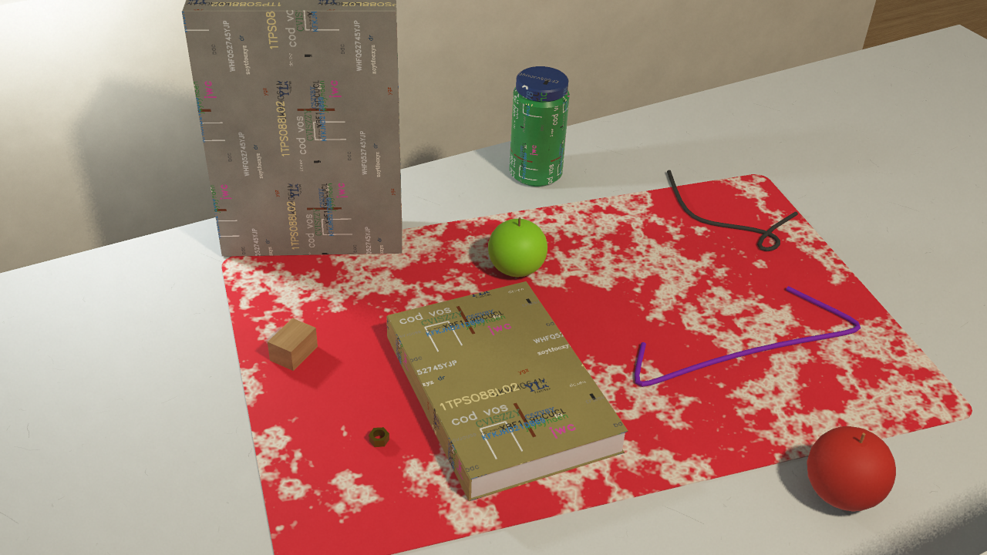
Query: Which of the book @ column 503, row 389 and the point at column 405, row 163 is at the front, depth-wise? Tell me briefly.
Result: Looks like the book @ column 503, row 389.
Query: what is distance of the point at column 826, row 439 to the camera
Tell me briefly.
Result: I'd say 35.7 in.
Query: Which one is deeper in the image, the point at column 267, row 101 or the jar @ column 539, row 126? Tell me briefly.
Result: The farther one is the jar @ column 539, row 126.
